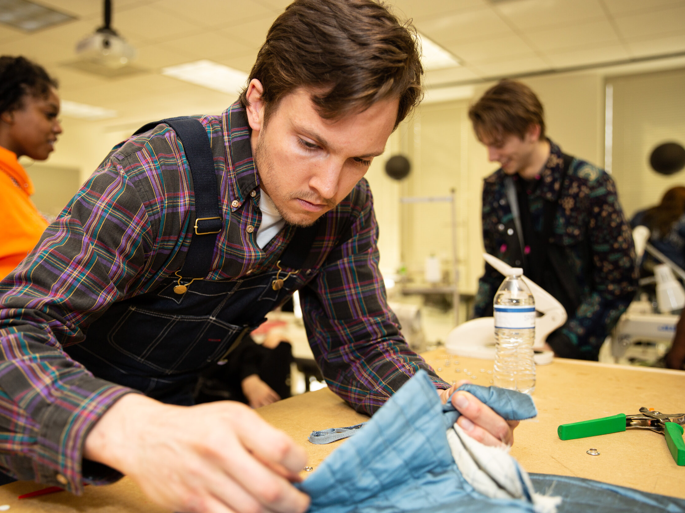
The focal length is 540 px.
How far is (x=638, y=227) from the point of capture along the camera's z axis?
12.1 feet

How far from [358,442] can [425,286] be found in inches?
148

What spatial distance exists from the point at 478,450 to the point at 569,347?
1495mm

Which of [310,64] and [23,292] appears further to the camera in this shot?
[310,64]

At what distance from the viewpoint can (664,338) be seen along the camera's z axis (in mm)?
3139

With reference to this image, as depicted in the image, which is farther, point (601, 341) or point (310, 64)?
point (601, 341)

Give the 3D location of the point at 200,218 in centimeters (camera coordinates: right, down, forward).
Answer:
(-24, -6, 91)

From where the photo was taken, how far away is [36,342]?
65 cm

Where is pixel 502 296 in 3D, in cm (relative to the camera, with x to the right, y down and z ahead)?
(44, 11, 151)

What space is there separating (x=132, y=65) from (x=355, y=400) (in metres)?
5.34

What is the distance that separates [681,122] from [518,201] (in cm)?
449

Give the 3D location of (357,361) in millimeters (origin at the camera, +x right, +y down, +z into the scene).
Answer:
(32, 222, 1144)

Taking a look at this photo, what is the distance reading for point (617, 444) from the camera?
0.94 metres

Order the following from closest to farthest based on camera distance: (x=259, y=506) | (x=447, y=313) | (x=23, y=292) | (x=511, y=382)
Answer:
(x=259, y=506) → (x=23, y=292) → (x=511, y=382) → (x=447, y=313)

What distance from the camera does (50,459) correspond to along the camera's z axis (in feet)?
1.99

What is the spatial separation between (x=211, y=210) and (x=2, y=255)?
3.50 feet

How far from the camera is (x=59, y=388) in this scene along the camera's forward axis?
0.61 metres

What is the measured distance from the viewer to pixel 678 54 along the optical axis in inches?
209

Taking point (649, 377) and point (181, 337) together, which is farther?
point (649, 377)

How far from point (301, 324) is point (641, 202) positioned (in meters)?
4.33

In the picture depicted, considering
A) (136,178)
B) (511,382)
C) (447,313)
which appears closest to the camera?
(136,178)

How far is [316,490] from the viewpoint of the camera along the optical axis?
2.04 ft

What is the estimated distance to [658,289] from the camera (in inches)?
123
